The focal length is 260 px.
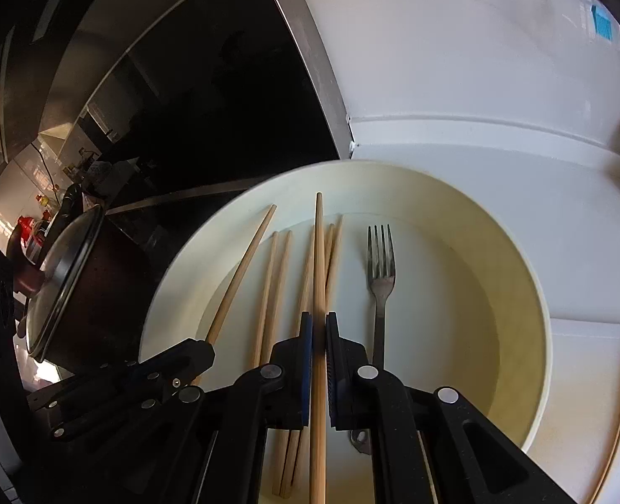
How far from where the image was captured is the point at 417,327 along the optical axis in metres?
0.166

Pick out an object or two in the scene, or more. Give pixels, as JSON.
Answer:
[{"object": "white table", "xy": [587, 312]}]

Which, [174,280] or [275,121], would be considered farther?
[275,121]

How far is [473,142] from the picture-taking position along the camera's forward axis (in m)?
0.274

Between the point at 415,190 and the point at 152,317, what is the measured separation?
9.47 inches

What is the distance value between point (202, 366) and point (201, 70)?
0.307 metres

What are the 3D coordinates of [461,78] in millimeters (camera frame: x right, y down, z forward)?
(181, -214, 219)

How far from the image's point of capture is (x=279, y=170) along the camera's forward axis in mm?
348

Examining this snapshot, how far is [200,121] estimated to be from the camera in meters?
0.300

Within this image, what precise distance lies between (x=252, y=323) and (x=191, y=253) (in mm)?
86

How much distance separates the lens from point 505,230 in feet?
0.402

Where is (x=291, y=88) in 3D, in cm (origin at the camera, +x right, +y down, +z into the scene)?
(-2.1, -17.4, 23.4)

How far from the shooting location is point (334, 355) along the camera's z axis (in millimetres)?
86

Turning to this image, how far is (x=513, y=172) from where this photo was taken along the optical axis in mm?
232

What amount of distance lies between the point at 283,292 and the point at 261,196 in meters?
0.090

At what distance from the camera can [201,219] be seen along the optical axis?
0.386m

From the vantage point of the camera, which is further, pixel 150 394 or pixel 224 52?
pixel 224 52

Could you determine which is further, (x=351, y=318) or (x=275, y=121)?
(x=275, y=121)
